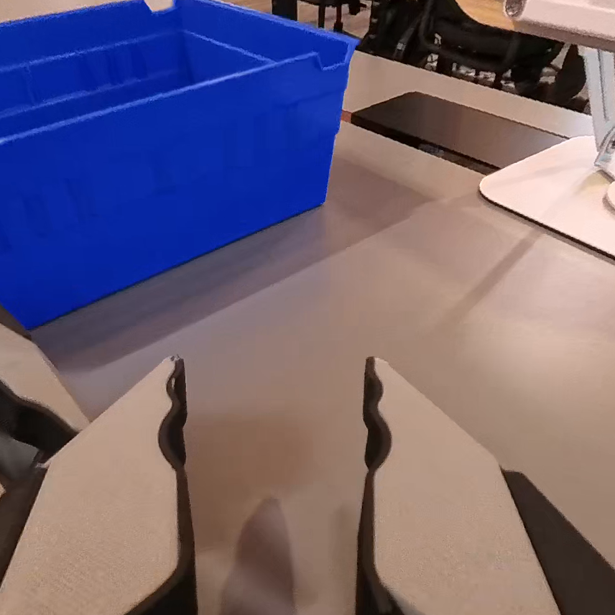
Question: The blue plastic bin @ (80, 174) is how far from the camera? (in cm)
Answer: approx. 25.8 centimetres

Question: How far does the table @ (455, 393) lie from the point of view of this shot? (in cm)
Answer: approx. 25.1 centimetres

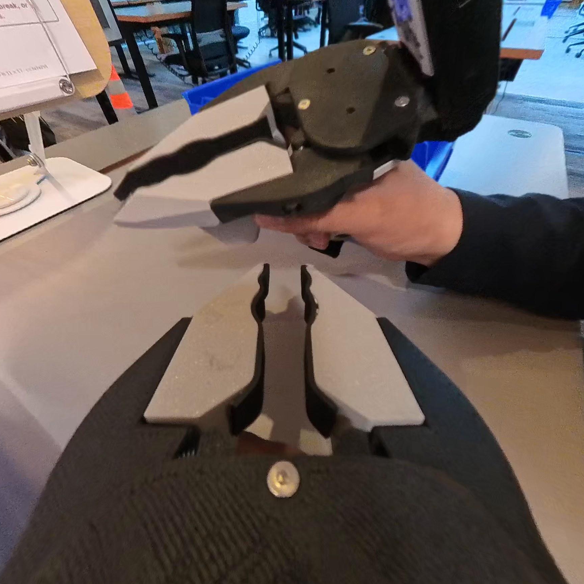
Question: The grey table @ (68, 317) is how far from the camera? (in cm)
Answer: approx. 23.1 centimetres

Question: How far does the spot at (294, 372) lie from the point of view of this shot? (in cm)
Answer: approx. 20.0 centimetres

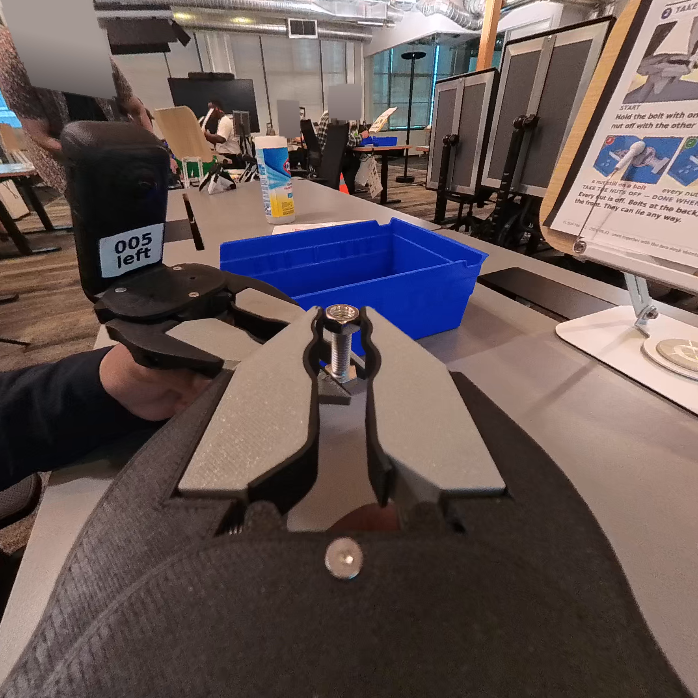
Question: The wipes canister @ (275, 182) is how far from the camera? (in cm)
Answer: approx. 83.4 centimetres

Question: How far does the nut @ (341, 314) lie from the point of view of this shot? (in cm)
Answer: approx. 14.3 centimetres

